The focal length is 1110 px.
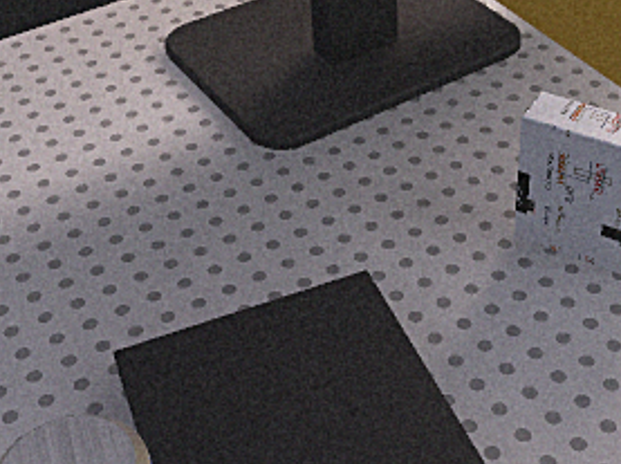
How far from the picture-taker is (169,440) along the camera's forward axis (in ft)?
1.714

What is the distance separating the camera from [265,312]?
0.578 metres

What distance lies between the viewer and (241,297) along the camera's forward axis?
61.6 cm

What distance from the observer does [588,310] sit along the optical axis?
0.590m

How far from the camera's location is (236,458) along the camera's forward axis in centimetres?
51.2

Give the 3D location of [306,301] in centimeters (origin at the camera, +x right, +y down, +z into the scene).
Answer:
(-0.2, 3.6, 58.2)

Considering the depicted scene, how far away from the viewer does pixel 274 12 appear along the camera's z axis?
81.8cm

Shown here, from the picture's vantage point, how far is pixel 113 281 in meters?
0.632

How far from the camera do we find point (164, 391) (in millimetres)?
544

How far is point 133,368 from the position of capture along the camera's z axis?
556mm
